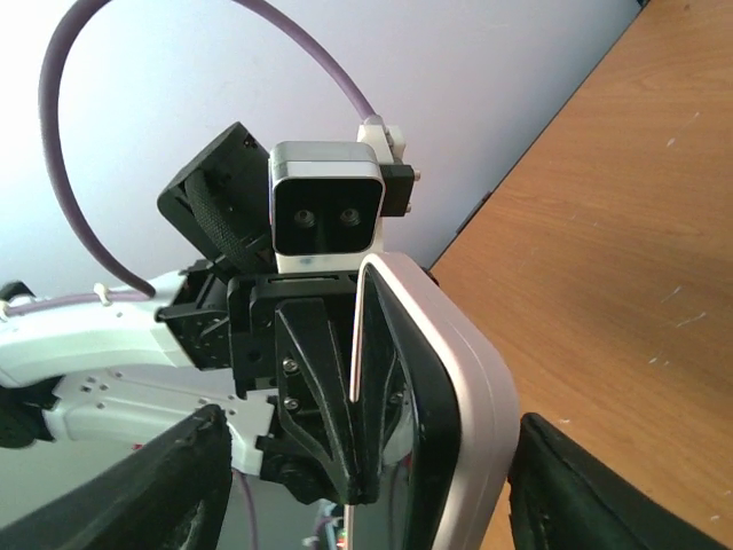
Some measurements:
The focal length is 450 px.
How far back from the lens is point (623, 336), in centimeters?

37.0 cm

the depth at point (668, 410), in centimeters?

31.1 cm

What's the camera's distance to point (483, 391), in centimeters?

7.7 cm

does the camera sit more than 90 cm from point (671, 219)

nope

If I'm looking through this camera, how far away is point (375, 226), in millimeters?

184 mm

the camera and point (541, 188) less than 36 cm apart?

nope

